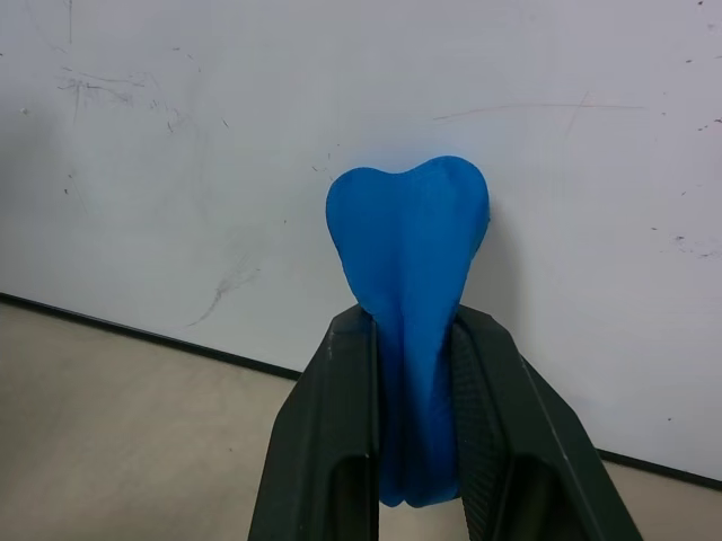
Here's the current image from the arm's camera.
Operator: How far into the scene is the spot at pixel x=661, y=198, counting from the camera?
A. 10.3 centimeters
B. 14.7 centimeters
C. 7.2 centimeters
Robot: A
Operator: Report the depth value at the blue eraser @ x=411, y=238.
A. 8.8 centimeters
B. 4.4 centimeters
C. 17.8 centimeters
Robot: A
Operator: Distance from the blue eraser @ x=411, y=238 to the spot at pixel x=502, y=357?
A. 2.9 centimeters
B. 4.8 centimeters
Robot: A
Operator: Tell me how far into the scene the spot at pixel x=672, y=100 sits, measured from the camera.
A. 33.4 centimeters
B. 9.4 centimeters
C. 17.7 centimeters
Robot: B
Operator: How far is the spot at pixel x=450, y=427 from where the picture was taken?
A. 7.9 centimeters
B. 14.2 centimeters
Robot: A
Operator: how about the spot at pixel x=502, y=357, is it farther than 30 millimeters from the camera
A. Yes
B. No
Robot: A
